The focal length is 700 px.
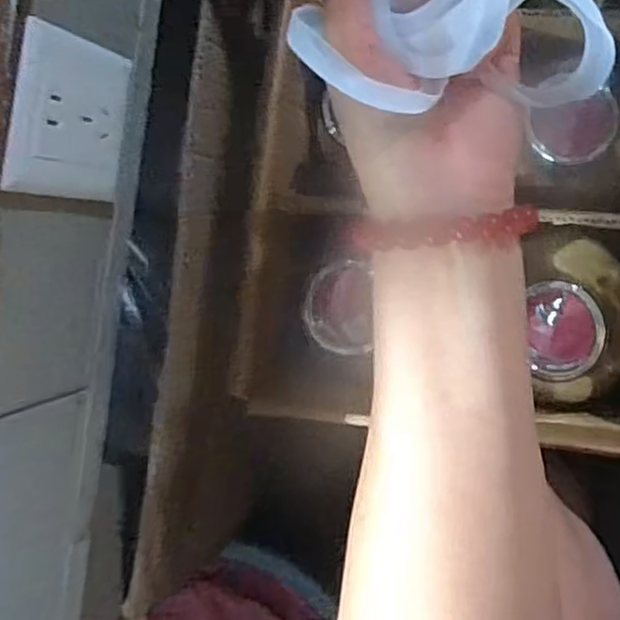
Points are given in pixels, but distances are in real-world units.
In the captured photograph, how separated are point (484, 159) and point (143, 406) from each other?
33.6 centimetres

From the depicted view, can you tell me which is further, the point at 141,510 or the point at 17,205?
the point at 141,510

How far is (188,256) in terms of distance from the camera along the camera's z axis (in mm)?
535

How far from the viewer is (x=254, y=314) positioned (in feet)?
1.356

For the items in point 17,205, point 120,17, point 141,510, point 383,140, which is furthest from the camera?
point 141,510

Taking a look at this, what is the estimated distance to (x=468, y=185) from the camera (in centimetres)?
24.6

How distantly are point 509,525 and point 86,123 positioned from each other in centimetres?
28.8

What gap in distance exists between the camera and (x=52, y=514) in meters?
0.440

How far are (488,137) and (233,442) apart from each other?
21.51 inches

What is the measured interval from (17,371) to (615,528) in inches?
20.60

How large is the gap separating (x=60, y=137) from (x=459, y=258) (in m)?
0.226

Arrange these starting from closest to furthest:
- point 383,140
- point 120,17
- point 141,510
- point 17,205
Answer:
point 383,140
point 17,205
point 120,17
point 141,510

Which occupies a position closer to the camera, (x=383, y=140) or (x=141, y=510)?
(x=383, y=140)

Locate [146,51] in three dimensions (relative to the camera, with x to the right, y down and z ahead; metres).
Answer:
(-0.100, -0.163, 0.432)

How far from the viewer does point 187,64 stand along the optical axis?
1.645 ft

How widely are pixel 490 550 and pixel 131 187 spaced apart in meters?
0.294

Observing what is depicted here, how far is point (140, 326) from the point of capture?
495 millimetres

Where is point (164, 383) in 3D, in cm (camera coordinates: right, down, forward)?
(-9.5, 4.3, 53.5)

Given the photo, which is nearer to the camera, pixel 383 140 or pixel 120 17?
pixel 383 140

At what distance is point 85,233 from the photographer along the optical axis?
0.417 metres

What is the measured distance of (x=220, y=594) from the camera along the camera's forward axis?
80.4 cm

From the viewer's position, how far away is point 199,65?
514mm

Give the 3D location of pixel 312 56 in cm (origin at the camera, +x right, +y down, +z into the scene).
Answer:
(0.1, -8.5, 22.4)
